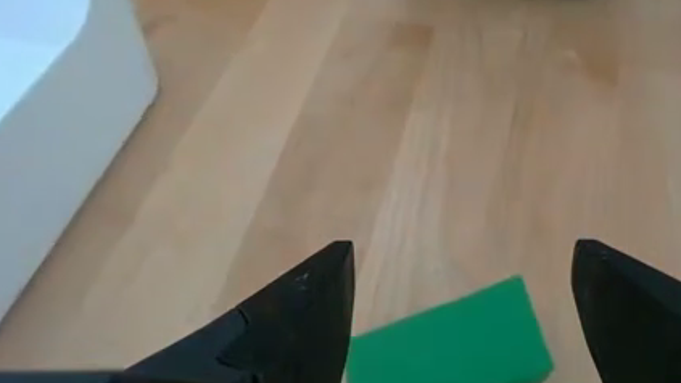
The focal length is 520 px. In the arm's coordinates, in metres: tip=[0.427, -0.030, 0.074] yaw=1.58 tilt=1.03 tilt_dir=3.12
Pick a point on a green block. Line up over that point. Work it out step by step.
Green block: pixel (456, 358)
Spot straight below the gripper: (438, 371)
Offset right in the picture ~ 0.006 m
Offset up in the picture ~ 0.003 m
Picture right, in the arm's axes = (cos(yaw), sin(yaw)) = (cos(1.58), sin(1.58)) = (-0.009, 1.000)
Picture up, in the arm's axes = (-sin(yaw), cos(yaw)) = (-1.000, -0.009)
Move = offset right * picture right + offset up * picture up = 0.006 * (-0.009, 1.000) + 0.003 * (-1.000, -0.009) = (-0.003, 0.006) m
Goal = tip + move = (0.427, -0.030) + (-0.003, 0.006) = (0.424, -0.024) m
Length of the move = sqrt((-0.003)**2 + 0.006**2) = 0.007 m
Lined up to begin with (within 0.02 m)? 0.007 < 0.02, so yes
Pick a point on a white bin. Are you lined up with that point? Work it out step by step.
White bin: pixel (44, 70)
Spot straight below the gripper: (438, 371)
Offset right in the picture ~ -0.130 m
Offset up in the picture ~ 0.081 m
Picture right, in the arm's axes = (cos(yaw), sin(yaw)) = (cos(1.58), sin(1.58)) = (-0.009, 1.000)
Picture up, in the arm's axes = (-sin(yaw), cos(yaw)) = (-1.000, -0.009)
Move = offset right * picture right + offset up * picture up = -0.130 * (-0.009, 1.000) + 0.081 * (-1.000, -0.009) = (-0.080, -0.131) m
Goal = tip + move = (0.427, -0.030) + (-0.080, -0.131) = (0.347, -0.161) m
Length of the move = sqrt((-0.080)**2 + (-0.131)**2) = 0.153 m
Lined up (within 0.02 m)? 0.153 >= 0.02, so no
